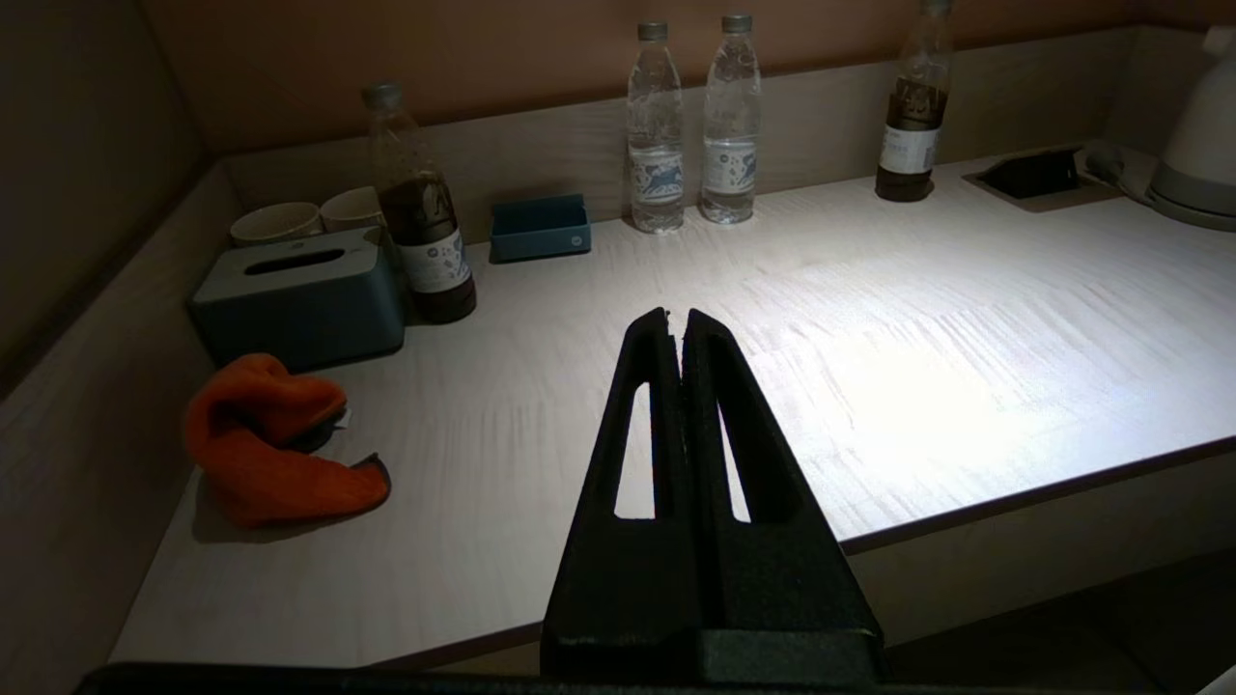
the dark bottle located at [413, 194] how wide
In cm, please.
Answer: Roughly 6.2 centimeters.
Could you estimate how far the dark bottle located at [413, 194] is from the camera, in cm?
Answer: Around 56.5 centimeters.
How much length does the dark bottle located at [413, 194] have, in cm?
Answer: close to 22.9 centimeters
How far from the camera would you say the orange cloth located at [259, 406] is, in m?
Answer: 0.459 meters or so.
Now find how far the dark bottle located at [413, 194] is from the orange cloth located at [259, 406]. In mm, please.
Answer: I'd say 227 millimeters.
